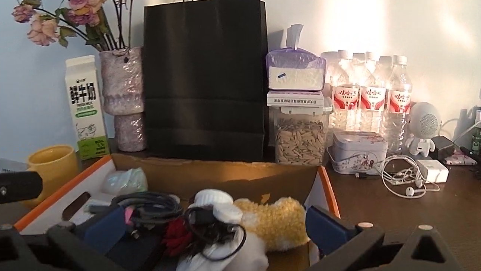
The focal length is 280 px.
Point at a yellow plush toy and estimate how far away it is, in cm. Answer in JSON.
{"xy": [278, 223], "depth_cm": 27.6}
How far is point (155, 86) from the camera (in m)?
0.562
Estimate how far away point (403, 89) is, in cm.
47.7
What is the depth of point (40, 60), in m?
0.767
